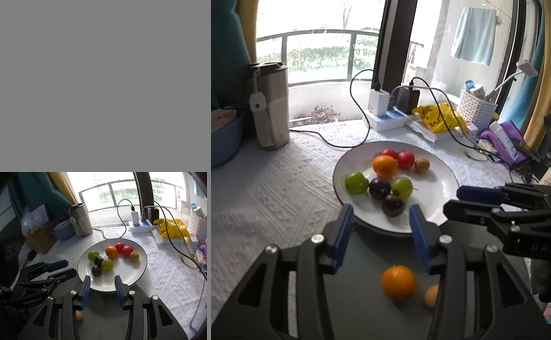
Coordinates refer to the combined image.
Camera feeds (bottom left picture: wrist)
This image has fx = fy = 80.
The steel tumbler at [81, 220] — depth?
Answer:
0.318 meters
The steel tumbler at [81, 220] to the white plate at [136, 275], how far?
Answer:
0.306 meters
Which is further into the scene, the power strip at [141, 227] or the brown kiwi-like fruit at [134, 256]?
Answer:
the power strip
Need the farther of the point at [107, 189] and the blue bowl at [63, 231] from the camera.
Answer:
the point at [107, 189]
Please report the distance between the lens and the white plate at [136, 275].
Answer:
0.157 meters
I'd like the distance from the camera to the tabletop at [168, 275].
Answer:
0.140 meters
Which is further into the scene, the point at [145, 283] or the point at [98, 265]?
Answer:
the point at [98, 265]
